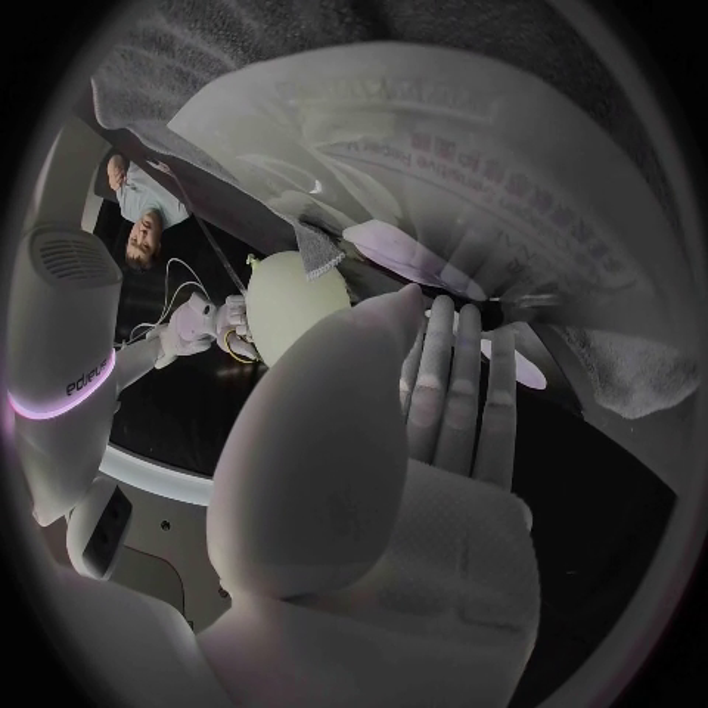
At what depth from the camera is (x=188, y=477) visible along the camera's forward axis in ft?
3.606

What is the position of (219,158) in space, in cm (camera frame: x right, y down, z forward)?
(-10.1, -11.5, 10.1)

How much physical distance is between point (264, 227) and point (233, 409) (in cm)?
133.6

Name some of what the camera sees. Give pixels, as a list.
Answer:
- packet (443, 133)

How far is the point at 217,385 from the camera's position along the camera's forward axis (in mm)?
1179

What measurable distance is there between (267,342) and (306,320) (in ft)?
0.208

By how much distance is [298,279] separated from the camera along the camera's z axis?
0.841 feet

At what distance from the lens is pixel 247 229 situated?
356 mm

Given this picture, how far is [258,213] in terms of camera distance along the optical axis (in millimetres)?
230

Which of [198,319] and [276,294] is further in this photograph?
[198,319]

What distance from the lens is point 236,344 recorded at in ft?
1.248

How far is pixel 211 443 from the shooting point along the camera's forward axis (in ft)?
3.989

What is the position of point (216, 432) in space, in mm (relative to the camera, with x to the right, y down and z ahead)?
(-1031, 475, 1226)

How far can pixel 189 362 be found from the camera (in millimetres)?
1019

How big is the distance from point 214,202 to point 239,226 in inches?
3.70

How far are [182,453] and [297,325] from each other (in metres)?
1.566
